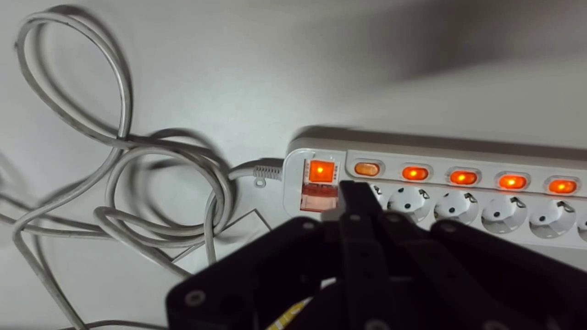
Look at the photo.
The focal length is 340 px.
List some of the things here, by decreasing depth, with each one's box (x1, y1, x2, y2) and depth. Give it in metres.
1. white power cable: [0, 12, 281, 330]; 0.374 m
2. white power strip: [283, 138, 587, 249]; 0.295 m

